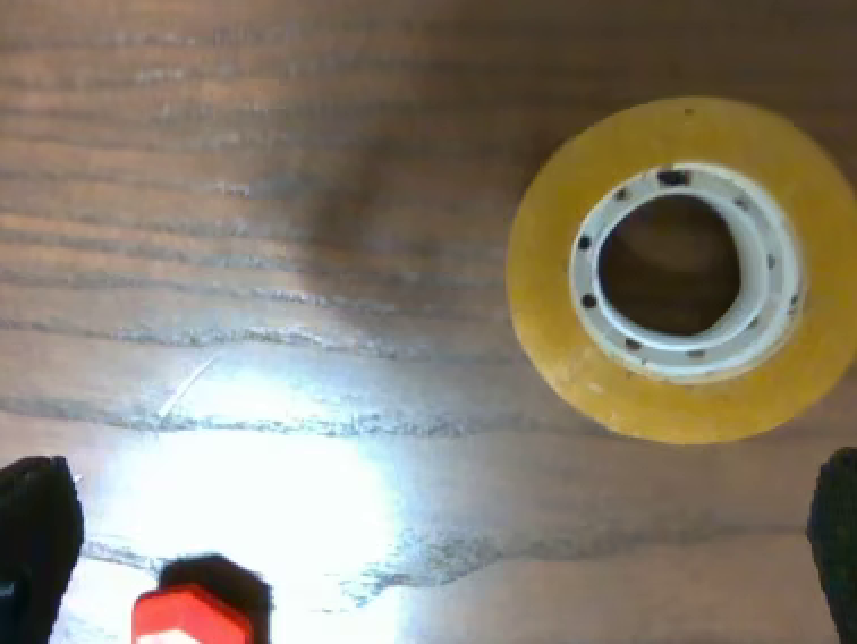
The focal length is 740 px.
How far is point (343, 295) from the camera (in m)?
0.141
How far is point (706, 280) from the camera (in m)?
0.132
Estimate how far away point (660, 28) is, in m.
0.129
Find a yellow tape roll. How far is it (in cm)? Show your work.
Position in the image: (706, 388)
Edges: (691, 98), (691, 443)
Span in the image = 443 - 98 = 345 px
True span ≈ 5.5 cm
Distance from the camera = focal length × true span / span in the image = 740 × 5.5 / 345 = 11.8 cm
